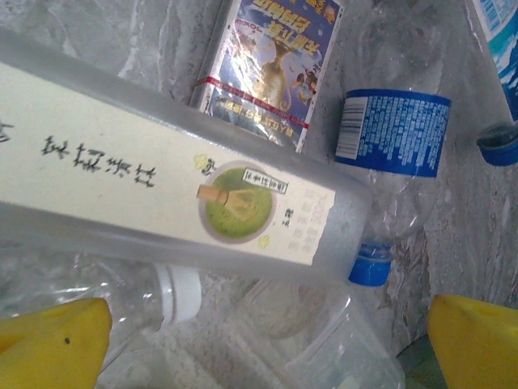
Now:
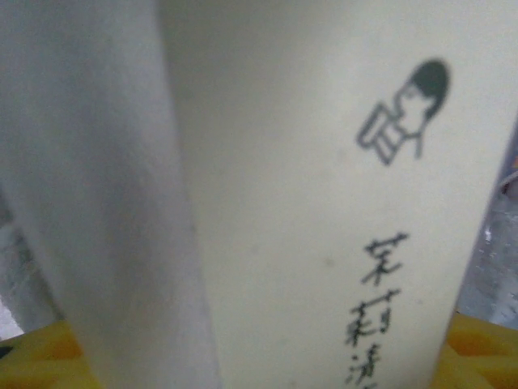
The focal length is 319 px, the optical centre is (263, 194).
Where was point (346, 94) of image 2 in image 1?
out of view
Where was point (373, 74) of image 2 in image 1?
out of view
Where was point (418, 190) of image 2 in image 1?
out of view
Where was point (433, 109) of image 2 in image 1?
out of view
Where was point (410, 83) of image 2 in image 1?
out of view
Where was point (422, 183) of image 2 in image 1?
out of view
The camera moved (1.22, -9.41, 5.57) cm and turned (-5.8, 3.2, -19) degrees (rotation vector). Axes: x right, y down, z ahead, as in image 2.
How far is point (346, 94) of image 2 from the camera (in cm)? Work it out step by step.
Match in image 1: out of view, so can't triangulate
Depth ≈ 3.9 cm
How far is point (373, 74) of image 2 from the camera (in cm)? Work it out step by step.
Match in image 1: out of view, so can't triangulate
Depth ≈ 3.9 cm
